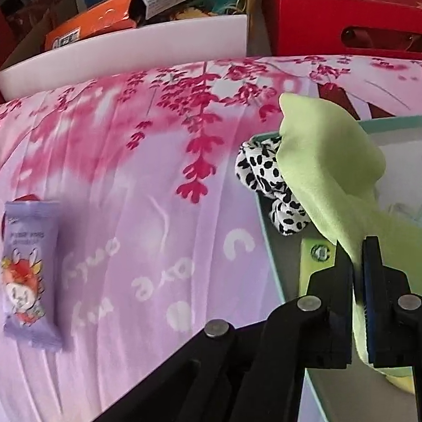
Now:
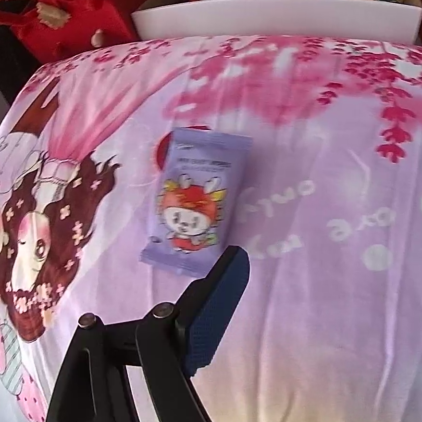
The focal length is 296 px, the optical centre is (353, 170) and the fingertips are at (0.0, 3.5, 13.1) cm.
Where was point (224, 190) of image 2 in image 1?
[40, 261]
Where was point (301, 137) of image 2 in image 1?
[109, 191]
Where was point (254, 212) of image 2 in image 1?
[75, 277]
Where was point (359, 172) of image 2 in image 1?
[159, 221]
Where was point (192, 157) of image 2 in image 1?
[18, 231]
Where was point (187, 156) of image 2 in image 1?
[15, 230]
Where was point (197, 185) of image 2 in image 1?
[24, 259]
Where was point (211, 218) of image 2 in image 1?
[35, 292]
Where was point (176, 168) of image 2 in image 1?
[9, 244]
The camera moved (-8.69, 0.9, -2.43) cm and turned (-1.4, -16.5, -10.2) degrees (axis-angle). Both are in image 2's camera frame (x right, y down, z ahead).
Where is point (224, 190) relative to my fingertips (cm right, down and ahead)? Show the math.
Same point in image 1: (40, 261)
Lens distortion: too large to triangulate
Estimated depth ≈ 17.7 cm
Right of the camera ≈ -8.3 cm
Down from the camera ≈ 1.3 cm
Offset = (right, down, depth) - fingertips = (-8.3, 1.3, 17.7) - (0.0, 3.5, 13.1) = (-8.3, -2.2, 4.6) cm
Would closing now pinch that exact spot? no
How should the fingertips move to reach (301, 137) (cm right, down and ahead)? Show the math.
Same point in image 1: (109, 191)
Lens distortion: too large to triangulate
Estimated depth ≈ 23.6 cm
Right of the camera = (x - centre x) * depth / focal length = (301 - 353) * 23.6 / 296 = -4.1 cm
Down from the camera = (y - centre y) * depth / focal length = (137 - 170) * 23.6 / 296 = -2.6 cm
Offset = (right, down, depth) - fingertips = (-4.1, -2.6, 23.6) - (0.0, 3.5, 13.1) = (-4.1, -6.1, 10.5) cm
Would closing now pinch that exact spot? no
